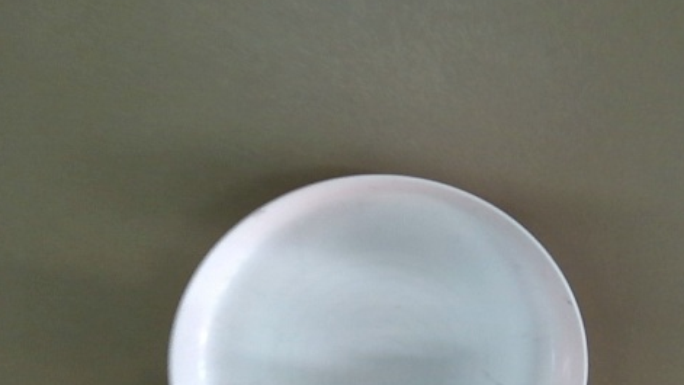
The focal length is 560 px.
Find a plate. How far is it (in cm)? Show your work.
Pixel: (363, 297)
Endpoints: (178, 310), (585, 342)
Span in the image = sqrt((585 - 178)**2 + (342 - 310)**2) = 408 px
Real span ~ 17.5 cm
Distance from the camera = focal length * real span / span in the image = 560 * 17.5 / 408 = 24.0 cm
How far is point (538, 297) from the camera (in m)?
0.249
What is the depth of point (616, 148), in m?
0.243
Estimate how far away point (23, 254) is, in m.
0.246
